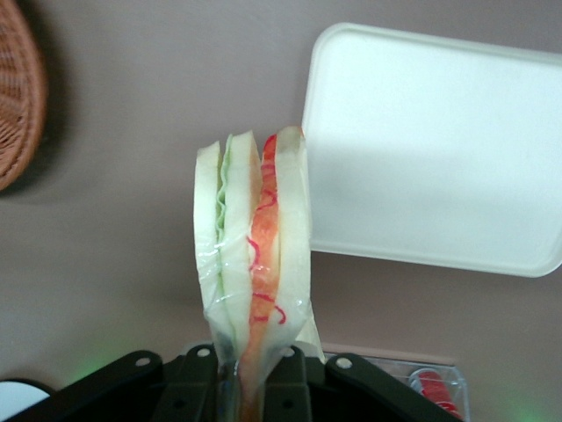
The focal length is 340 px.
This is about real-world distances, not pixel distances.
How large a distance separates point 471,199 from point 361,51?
231 mm

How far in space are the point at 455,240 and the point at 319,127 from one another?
9.45 inches

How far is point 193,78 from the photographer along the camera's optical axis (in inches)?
14.94

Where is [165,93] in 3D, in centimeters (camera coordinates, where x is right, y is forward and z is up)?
(-13.4, 38.5, 13.8)

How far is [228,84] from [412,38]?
0.205 meters

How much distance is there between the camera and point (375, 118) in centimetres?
39.5

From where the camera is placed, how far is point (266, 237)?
0.129m

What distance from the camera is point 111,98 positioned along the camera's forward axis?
38.6cm

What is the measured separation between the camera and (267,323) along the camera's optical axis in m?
0.117

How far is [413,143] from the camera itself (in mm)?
406

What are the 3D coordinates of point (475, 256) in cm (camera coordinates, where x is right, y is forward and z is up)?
(26.4, 46.6, -5.6)

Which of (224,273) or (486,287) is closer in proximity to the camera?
(224,273)

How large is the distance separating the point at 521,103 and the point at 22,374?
0.815m

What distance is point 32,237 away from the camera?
457 mm

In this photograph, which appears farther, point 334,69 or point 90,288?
point 90,288

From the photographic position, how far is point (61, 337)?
524mm

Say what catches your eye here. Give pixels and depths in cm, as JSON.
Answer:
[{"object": "reddish-brown wicker basket", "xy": [18, 98], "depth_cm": 37.1}, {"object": "sandwich", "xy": [255, 251], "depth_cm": 12.7}, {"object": "cream tray", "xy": [430, 149], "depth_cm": 40.9}]

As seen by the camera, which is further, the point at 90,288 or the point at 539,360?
the point at 539,360
